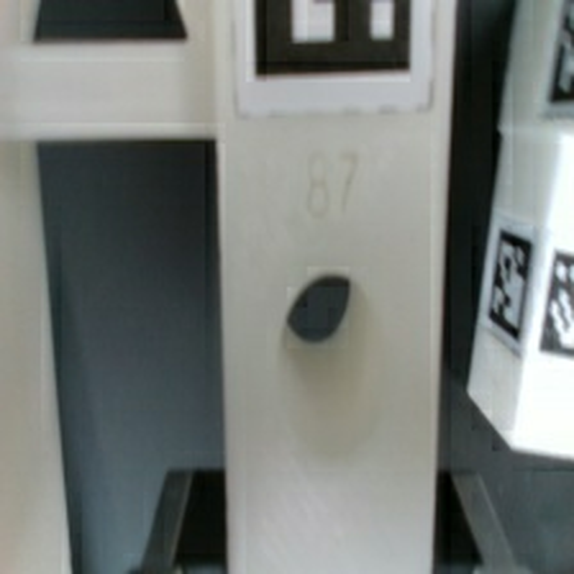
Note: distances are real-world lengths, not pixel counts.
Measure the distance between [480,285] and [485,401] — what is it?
2.6 cm

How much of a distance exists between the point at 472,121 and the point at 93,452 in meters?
0.167

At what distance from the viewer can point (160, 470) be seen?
0.546ft

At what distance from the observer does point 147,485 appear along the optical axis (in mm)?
167

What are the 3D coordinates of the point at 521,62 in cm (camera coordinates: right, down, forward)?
(8.4, -4.5, 14.8)

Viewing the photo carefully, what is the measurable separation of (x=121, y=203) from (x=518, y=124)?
0.147 meters

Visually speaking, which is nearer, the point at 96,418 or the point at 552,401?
the point at 552,401

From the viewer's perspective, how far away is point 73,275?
0.514 ft

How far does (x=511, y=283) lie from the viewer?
0.480 feet

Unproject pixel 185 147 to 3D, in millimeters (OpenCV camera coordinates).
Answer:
(-40, -29, 153)

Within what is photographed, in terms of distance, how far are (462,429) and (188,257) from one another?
0.392ft

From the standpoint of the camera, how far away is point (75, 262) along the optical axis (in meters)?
0.156

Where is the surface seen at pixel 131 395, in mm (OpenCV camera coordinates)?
(-64, 26, 162)

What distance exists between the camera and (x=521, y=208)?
0.142 meters

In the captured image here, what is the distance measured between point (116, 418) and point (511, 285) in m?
0.153

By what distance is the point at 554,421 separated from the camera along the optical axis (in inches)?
5.48

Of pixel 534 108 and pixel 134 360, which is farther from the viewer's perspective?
pixel 134 360

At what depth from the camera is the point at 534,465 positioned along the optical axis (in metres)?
0.174

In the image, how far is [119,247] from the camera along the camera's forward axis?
15.5cm

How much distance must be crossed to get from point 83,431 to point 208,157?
0.265 feet
